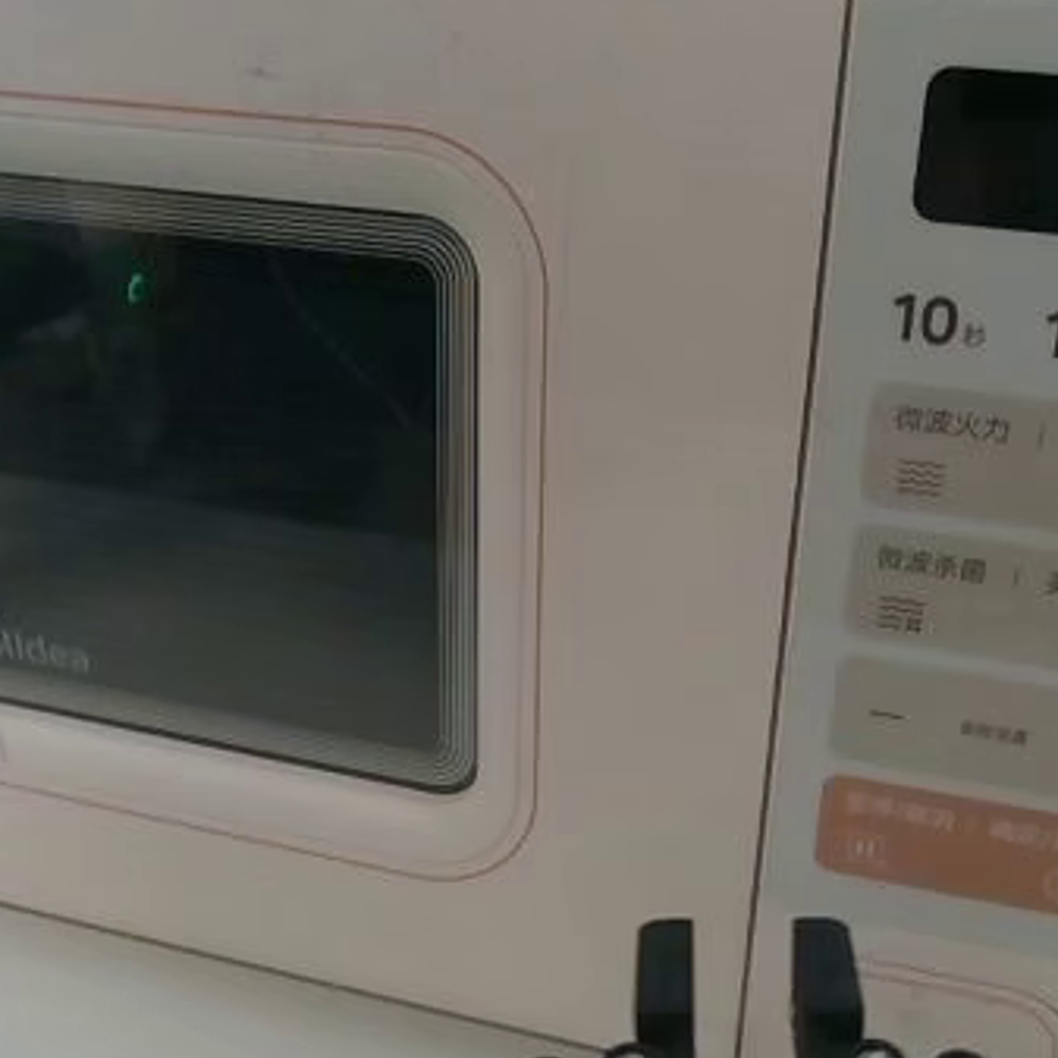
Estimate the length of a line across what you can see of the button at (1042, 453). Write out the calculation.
Real size ~ 2.1 cm
Endpoints: (1033, 525), (1050, 403)
Size in pixels = sqrt((1050 - 1033)**2 + (525 - 403)**2) = 123 px
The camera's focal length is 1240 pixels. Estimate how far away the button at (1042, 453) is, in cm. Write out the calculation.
Distance from the camera = focal length * real size / size in pixels = 1240 * 2.1 / 123 = 21.2 cm
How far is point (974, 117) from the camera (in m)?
0.194
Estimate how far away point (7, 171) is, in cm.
23.9
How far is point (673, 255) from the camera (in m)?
0.214
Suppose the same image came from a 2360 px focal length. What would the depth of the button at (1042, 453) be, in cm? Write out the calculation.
Distance from the camera = focal length * real size / size in pixels = 2360 * 2.1 / 123 = 40.3 cm
